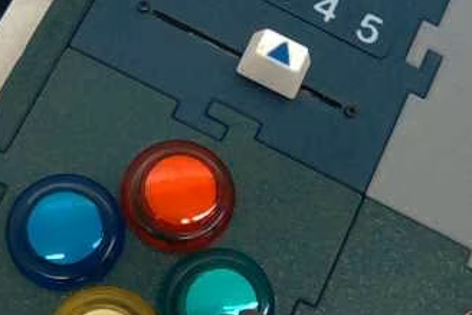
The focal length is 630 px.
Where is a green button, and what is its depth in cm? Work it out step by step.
Position in the image: (215, 297)
Endpoints: (159, 311), (264, 272)
Apparent size = √((264 - 159)² + (311 - 272)²) = 112 px
True size ≈ 3.1 cm
Depth = focal length · true size / apparent size = 630 · 3.1 / 112 = 17.4 cm
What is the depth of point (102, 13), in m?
0.184
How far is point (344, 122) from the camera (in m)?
0.188
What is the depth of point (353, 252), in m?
0.183
